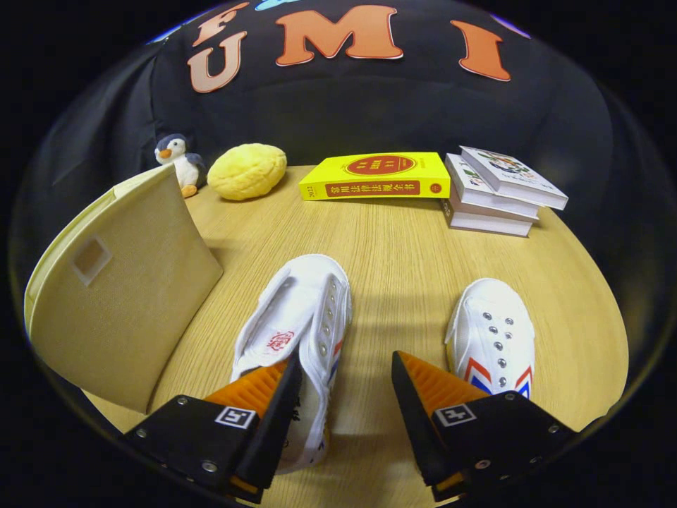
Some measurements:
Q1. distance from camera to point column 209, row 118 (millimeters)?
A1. 621

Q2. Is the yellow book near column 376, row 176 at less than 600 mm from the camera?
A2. yes

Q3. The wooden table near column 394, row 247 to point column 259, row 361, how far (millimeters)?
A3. 238

